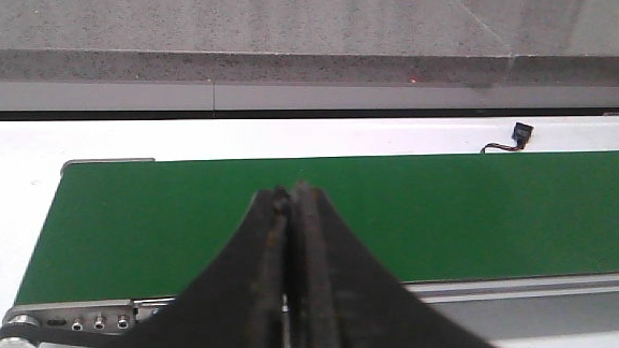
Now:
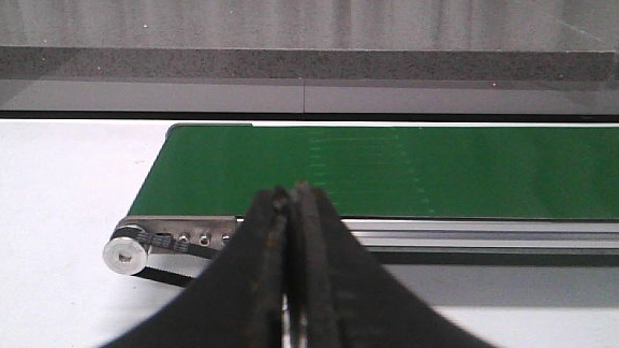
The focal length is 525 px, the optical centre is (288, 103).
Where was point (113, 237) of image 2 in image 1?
[0, 337]
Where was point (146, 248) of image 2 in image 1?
[37, 345]
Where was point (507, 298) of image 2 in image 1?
hidden
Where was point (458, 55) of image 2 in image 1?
[366, 59]
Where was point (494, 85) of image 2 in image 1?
[398, 83]
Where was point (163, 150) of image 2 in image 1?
[56, 202]
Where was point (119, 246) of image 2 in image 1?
[8, 346]
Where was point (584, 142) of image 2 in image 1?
[470, 176]
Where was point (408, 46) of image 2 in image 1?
[318, 48]
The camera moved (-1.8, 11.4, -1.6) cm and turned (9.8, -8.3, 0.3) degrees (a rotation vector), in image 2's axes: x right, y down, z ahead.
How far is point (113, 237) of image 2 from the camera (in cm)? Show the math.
Same point in image 1: (0, 337)
Lens distortion: small
With the camera's turn undone = (0, 337) rotated by (-9.8, 8.3, -0.3) degrees = (72, 435)
Parallax in y = 435 - 237 = 198 px
Pixels from centre = 435 - 103 = 332 px
Depth = (focal length × move down - pixels from centre × move ahead) / parallax = (525 × 11.4 - 332 × (-1.6)) / 198 = (5985 - (-531.2)) / 198 = 6516.2 / 198 = 32.9 cm
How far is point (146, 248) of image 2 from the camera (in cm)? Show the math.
Same point in image 1: (37, 345)
Lens distortion: small
With the camera's turn undone = (37, 345) rotated by (-9.8, 8.3, -0.3) degrees = (107, 447)
Parallax in y = 447 - 248 = 199 px
Pixels from centre = 447 - 103 = 344 px
Depth = (focal length × move down - pixels from centre × move ahead) / parallax = (525 × 11.4 - 344 × (-1.6)) / 199 = (5985 - (-550.4)) / 199 = 6535.4 / 199 = 32.8 cm
